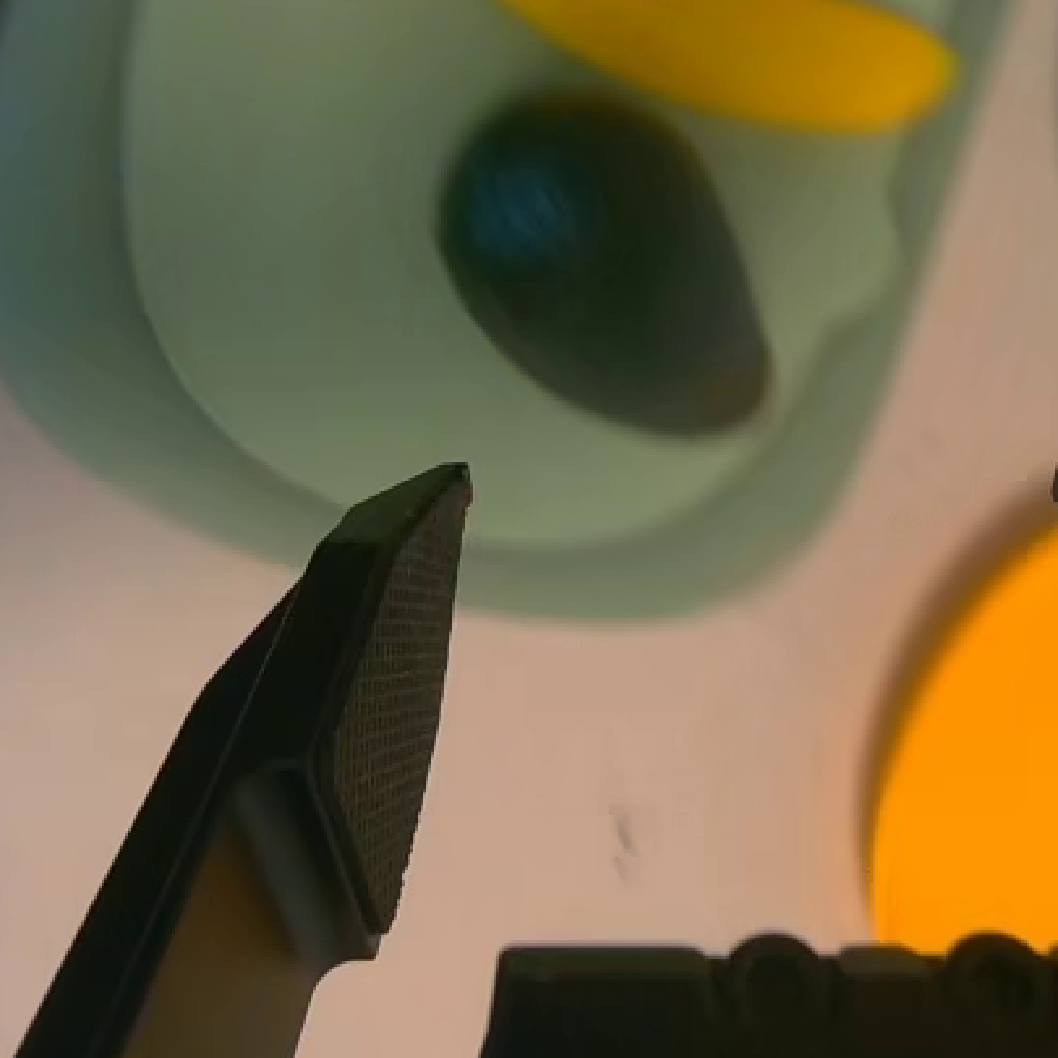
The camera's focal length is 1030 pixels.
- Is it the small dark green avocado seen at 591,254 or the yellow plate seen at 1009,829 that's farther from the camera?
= yellow plate
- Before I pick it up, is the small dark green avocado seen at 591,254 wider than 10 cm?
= no
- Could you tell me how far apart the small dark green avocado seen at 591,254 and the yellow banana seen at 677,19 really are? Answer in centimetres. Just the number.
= 5.7
